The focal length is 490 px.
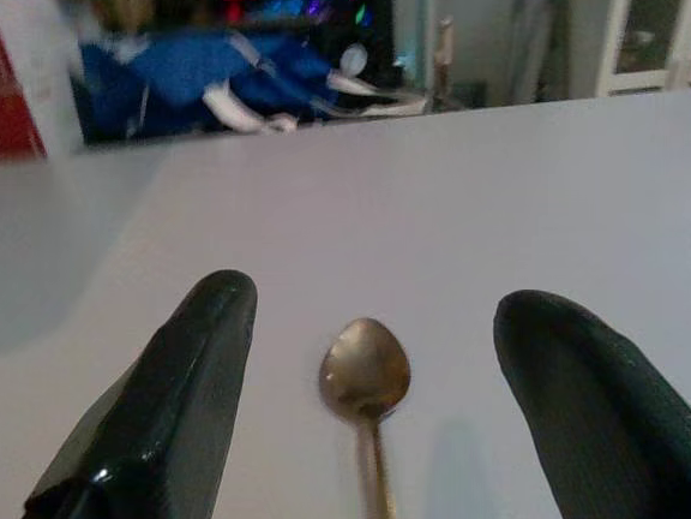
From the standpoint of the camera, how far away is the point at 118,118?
0.750 meters

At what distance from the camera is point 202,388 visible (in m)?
0.068

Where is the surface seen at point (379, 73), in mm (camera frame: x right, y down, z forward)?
(68, -366, 963)

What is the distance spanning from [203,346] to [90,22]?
98.4cm

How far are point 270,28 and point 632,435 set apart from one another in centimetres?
98.0

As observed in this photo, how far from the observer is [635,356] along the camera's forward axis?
0.236ft

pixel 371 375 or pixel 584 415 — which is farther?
pixel 371 375

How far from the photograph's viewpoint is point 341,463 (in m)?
0.196

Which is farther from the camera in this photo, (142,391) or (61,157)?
(61,157)

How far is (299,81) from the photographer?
0.820 m

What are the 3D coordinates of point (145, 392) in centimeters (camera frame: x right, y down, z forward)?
(-2.7, 1.8, 6.4)

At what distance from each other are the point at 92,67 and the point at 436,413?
760mm

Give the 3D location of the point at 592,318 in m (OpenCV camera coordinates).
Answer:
(0.042, 0.010, 0.082)

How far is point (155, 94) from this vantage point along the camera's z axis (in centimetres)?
72.1

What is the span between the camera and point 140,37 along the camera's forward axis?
737 millimetres

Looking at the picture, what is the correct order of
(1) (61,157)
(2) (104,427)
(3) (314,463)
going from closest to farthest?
(2) (104,427), (3) (314,463), (1) (61,157)

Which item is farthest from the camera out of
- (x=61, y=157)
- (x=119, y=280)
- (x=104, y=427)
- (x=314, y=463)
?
(x=61, y=157)

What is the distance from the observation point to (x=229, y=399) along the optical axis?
86 millimetres

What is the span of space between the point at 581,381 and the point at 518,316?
0.022 m

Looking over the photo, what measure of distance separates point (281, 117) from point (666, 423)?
78.0cm

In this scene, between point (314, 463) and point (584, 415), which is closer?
point (584, 415)

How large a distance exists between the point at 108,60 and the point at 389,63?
1.767 ft

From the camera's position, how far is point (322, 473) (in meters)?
0.192
